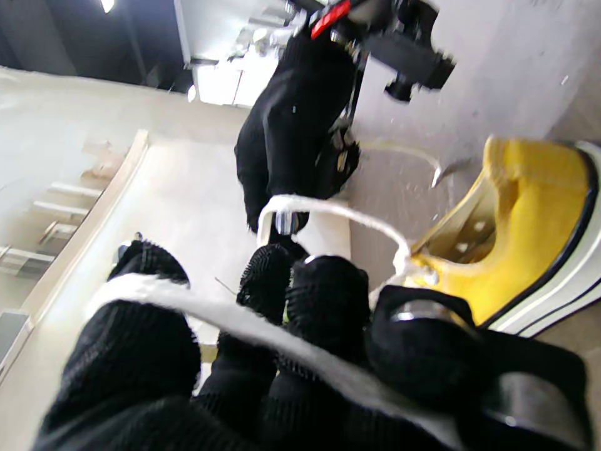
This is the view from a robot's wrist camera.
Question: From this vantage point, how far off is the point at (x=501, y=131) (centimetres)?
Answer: The camera is 22.7 cm from the point at (x=501, y=131).

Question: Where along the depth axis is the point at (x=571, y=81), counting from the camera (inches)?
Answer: Estimated at 6.8 in.

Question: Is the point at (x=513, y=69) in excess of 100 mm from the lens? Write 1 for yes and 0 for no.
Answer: 1

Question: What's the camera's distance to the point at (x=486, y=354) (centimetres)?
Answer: It's roughly 6.0 cm from the lens.

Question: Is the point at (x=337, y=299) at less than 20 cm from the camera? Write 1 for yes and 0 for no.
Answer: 1

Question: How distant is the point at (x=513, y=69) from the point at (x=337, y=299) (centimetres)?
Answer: Close to 23.2 cm.

